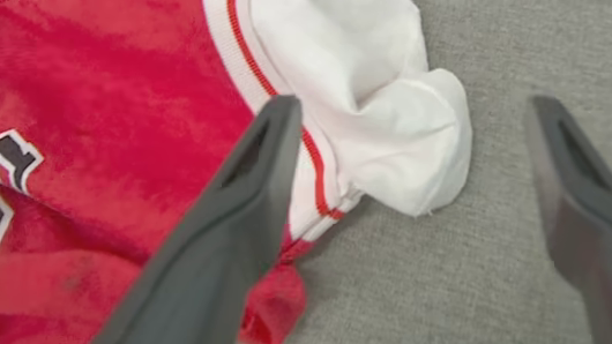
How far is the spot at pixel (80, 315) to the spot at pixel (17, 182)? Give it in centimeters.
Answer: Roughly 5.4 cm
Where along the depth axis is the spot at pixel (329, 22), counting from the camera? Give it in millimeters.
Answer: Roughly 181 mm
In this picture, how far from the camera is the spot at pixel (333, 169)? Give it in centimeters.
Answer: Roughly 18.1 cm
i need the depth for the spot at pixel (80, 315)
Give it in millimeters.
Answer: Roughly 187 mm
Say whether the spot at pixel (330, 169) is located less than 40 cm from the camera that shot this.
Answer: Yes
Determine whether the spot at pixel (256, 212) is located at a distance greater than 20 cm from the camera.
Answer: No
